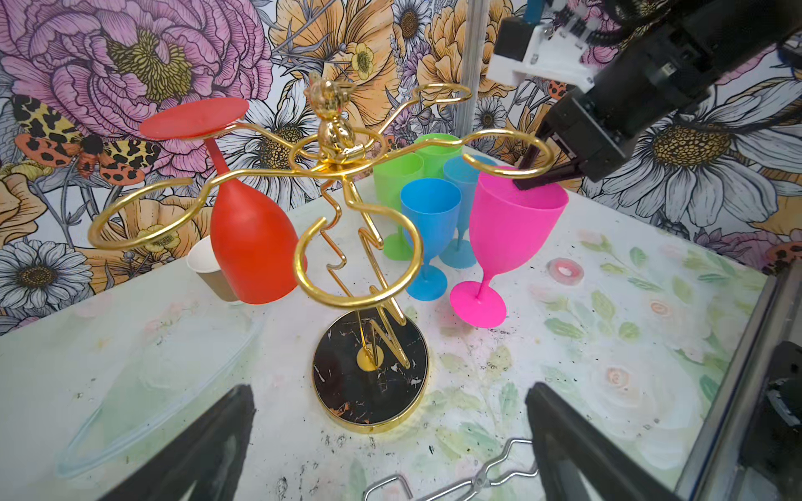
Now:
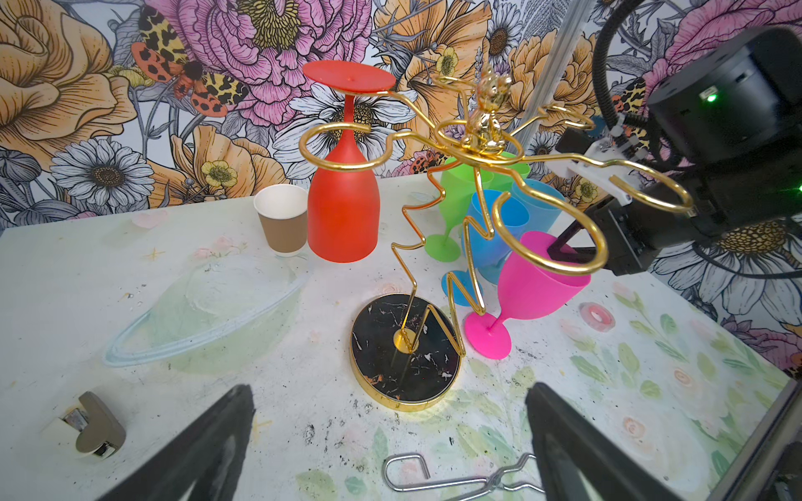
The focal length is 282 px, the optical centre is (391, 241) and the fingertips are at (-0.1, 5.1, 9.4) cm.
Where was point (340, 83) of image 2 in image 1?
[186, 131]
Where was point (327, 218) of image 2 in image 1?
[237, 266]
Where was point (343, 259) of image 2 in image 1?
[271, 299]
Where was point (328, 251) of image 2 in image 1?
[253, 295]
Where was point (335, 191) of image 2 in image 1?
[233, 238]
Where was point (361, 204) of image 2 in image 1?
[268, 242]
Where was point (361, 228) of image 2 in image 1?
[277, 265]
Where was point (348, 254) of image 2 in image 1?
[274, 292]
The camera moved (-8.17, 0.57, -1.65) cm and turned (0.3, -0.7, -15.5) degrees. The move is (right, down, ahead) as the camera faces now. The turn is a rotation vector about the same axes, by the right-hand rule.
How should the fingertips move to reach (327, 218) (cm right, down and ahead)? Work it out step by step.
Same point in image 1: (237, 266)
Lens distortion: small
With the camera's turn undone = (237, 266) rotated by (-0.3, 0.7, 15.5) degrees = (240, 226)
Parallax in x = 240 - 327 = -87 px
Pixels from centre = 240 - 391 = -151 px
Depth = (focal length * move right - pixels from centre * move ahead) / parallax = (282 * (-8.17) - (-151) * (-1.65)) / (-87) = (-2303.94 - 249.15) / (-87) = -2553.09 / (-87) = 29.3 cm
Right of the camera = (x - centre x) * depth / focal length = (327 - 391) * 29.3 / 282 = -6.6 cm
Down from the camera = (y - centre y) * depth / focal length = (218 - 241) * 29.3 / 282 = -2.4 cm
Offset = (right, down, depth) - fingertips = (-6.6, -2.4, 29.3) - (-0.1, 5.1, 9.4) = (-6.5, -7.5, 19.9) cm
Is that point where the fingertips would close? no
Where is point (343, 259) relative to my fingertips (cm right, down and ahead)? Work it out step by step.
Same point in image 1: (271, 299)
Lens distortion: small
With the camera's turn undone = (271, 299) rotated by (-0.3, 0.7, 15.5) degrees = (264, 267)
Parallax in x = 264 - 343 = -79 px
Pixels from centre = 264 - 391 = -127 px
Depth = (focal length * move right - pixels from centre * move ahead) / parallax = (282 * (-8.17) - (-127) * (-1.65)) / (-79) = (-2303.94 - 209.55) / (-79) = -2513.49 / (-79) = 31.8 cm
Right of the camera = (x - centre x) * depth / focal length = (343 - 391) * 31.8 / 282 = -5.4 cm
Down from the camera = (y - centre y) * depth / focal length = (259 - 241) * 31.8 / 282 = 2.0 cm
Offset = (right, down, depth) - fingertips = (-5.4, 2.0, 31.8) - (-0.1, 5.1, 9.4) = (-5.3, -3.1, 22.4) cm
Is that point where the fingertips would close? no
